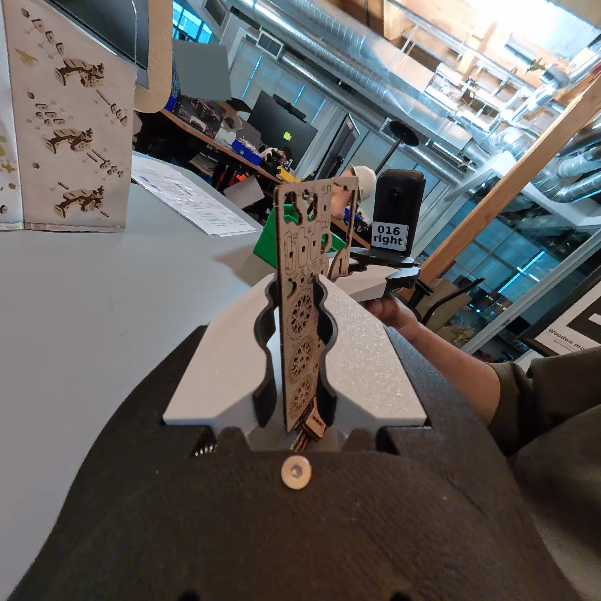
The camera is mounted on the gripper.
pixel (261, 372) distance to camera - 8cm
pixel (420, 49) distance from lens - 387cm
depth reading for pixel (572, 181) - 303cm
